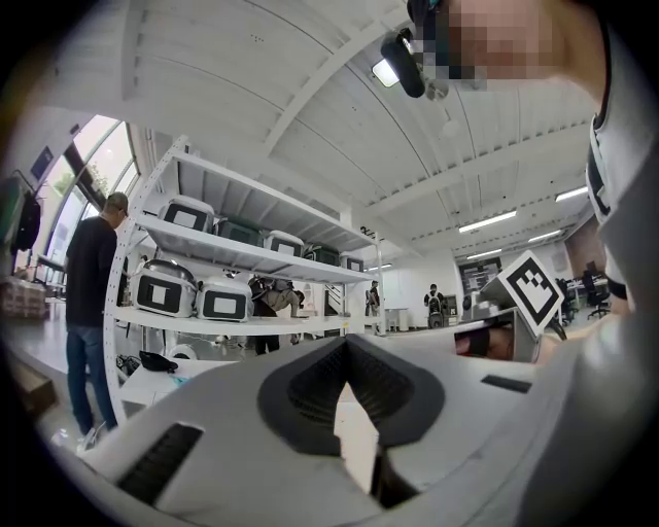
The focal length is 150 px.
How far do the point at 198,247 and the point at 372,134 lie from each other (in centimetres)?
187.0

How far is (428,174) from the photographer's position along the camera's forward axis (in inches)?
72.18

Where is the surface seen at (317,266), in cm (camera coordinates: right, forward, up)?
(-13.6, 105.4, -2.5)

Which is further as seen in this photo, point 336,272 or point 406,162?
point 406,162

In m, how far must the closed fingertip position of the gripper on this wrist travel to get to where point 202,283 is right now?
0.93

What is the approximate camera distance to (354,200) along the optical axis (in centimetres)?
247.2

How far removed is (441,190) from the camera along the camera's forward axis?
2107 millimetres

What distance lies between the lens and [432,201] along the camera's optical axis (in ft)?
7.82

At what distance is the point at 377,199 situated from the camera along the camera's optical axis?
2465 mm

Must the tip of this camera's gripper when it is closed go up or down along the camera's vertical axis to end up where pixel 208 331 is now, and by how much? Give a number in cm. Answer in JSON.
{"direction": "down", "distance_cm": 25.4}

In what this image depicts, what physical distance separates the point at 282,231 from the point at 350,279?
2.676ft

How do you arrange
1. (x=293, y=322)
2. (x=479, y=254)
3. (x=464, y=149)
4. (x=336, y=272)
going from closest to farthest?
(x=293, y=322)
(x=336, y=272)
(x=464, y=149)
(x=479, y=254)

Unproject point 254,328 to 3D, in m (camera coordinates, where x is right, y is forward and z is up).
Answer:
(-0.409, 0.683, -0.330)

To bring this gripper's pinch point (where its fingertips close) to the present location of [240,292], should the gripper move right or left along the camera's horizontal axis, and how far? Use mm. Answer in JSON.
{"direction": "left", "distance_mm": 547}

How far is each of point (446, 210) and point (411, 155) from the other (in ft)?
5.18

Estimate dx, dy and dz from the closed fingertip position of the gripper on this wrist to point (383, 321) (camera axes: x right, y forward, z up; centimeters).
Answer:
(45.2, 136.7, -54.4)

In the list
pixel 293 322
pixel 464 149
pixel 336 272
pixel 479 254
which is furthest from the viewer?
pixel 479 254

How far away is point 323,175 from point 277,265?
5.046ft

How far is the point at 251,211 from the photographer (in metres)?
1.11

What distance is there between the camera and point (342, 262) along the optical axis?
144.1 centimetres

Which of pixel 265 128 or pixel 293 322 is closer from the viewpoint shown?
pixel 293 322

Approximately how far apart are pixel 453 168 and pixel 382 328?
2.25 meters

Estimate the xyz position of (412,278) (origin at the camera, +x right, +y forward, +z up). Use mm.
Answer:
(2353, 4633, -508)

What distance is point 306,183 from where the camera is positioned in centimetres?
182.3

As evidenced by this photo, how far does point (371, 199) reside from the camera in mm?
2482

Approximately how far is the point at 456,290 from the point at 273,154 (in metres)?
5.03

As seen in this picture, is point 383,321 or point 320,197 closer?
point 383,321
